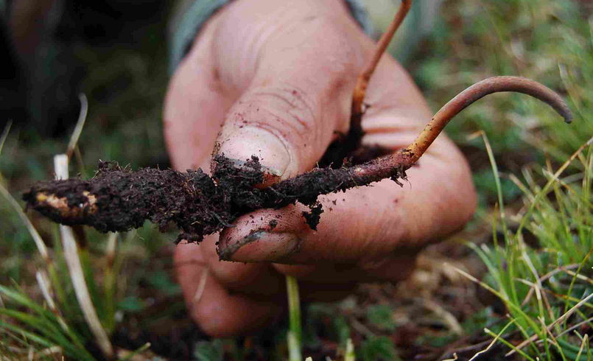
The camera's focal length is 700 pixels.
Between the dry grass blade near column 79, row 270 and the curved brown root near column 237, row 183, the one closer to the camera is the curved brown root.
From where the picture was taken, point column 85, row 188 is about thirteen centimetres away.
The segment joining the dry grass blade near column 79, row 270 and the curved brown root near column 237, row 183 has a length of six centimetres.
Relative to the camera, point column 226, row 151 sits at a depth of thirteen centimetres.
